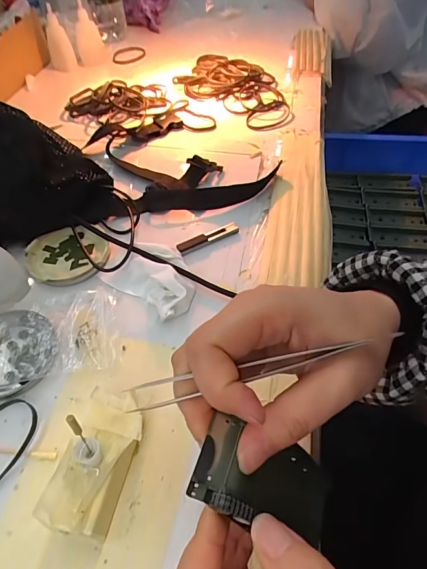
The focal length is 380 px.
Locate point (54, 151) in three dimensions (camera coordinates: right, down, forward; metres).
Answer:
(-0.163, -0.137, 0.389)

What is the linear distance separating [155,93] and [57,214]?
322 mm

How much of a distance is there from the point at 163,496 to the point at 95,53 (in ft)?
2.324

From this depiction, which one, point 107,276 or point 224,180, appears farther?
point 224,180

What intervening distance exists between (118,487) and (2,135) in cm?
33.0

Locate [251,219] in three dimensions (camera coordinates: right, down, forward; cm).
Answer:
(4.4, -7.4, 43.0)

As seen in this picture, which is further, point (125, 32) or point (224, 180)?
point (125, 32)

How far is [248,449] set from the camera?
6.27 inches

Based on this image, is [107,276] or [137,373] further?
[107,276]

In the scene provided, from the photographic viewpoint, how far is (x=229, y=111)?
55.7cm

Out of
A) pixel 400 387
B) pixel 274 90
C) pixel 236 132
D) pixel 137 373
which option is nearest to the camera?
pixel 400 387

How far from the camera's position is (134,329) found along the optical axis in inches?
12.94

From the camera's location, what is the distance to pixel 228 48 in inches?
34.36

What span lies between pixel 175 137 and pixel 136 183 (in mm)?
107

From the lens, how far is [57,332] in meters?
0.315

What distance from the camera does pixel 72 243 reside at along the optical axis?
1.293ft

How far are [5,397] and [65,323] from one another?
0.230 feet

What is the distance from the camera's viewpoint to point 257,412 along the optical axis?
0.506ft

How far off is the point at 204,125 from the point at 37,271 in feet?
1.025

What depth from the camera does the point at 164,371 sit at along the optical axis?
30.6 centimetres

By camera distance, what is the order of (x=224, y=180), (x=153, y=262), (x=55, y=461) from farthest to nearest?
(x=224, y=180), (x=153, y=262), (x=55, y=461)

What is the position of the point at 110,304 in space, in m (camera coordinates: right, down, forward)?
(-0.093, 0.018, 0.342)

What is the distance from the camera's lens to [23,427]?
0.279 meters
